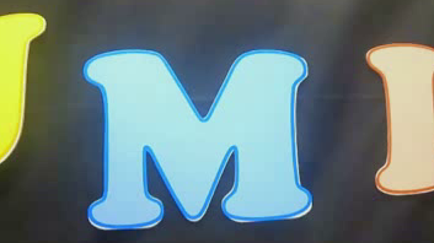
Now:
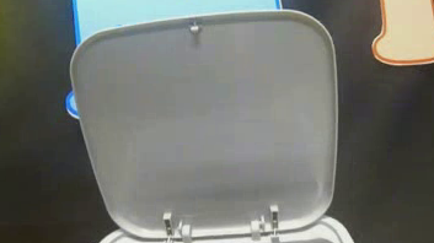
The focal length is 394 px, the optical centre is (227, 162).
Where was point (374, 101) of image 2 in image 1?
[371, 228]
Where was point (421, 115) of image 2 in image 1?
[413, 239]
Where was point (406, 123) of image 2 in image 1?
out of view
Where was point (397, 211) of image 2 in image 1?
out of view
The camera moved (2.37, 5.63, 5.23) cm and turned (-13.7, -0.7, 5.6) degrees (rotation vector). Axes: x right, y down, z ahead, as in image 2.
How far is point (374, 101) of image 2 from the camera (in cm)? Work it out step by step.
Same point in image 1: (371, 228)
Lens distortion: too large to triangulate
Depth by eye ≈ 58.3 cm
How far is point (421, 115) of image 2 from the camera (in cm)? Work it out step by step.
Same point in image 1: (413, 239)
Lens distortion: too large to triangulate
Depth by eye ≈ 59.7 cm
